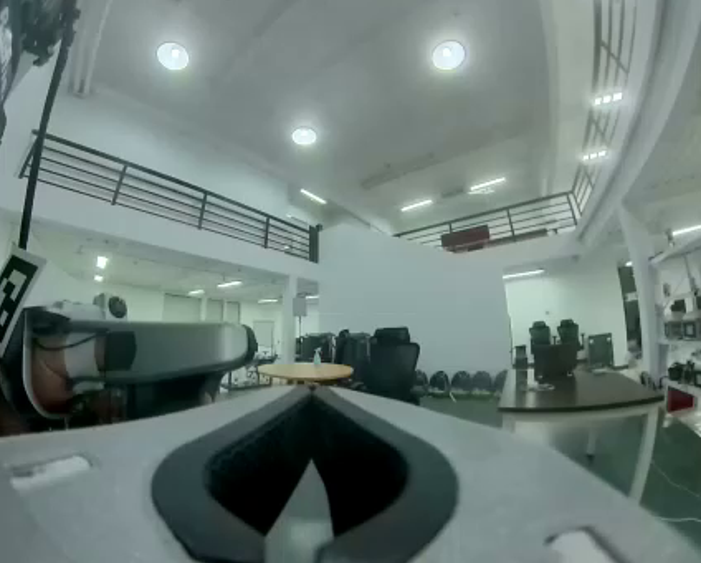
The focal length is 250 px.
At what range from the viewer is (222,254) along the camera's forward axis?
3.981 meters

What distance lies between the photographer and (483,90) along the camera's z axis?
145.81 inches

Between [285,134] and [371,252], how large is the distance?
2.990m

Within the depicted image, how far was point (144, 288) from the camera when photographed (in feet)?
13.763

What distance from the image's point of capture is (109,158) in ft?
7.889

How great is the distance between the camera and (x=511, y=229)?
17.156ft

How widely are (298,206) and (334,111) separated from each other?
250.9 centimetres

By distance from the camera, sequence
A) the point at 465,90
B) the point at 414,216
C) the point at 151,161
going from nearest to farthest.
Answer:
the point at 151,161, the point at 465,90, the point at 414,216

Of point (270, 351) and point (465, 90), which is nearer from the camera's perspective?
point (465, 90)

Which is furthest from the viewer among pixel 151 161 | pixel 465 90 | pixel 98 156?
pixel 465 90

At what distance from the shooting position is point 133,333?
92 mm

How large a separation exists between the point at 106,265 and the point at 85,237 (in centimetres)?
112.1

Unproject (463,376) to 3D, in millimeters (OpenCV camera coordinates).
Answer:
(1844, 1542, 3847)

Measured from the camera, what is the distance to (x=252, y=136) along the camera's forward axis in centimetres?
420.9

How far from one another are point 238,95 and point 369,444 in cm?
497.0

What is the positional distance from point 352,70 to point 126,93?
13.228 feet

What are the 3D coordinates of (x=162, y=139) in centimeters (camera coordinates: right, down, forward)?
(-331.1, -251.2, 324.8)

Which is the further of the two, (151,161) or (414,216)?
(414,216)

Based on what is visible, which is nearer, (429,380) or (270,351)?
(429,380)

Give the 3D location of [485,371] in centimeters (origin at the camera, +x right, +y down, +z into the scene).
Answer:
(213.7, 143.1, 369.8)

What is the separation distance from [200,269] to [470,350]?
4.924 metres

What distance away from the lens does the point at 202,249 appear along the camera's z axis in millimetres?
3683

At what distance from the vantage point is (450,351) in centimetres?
406.9
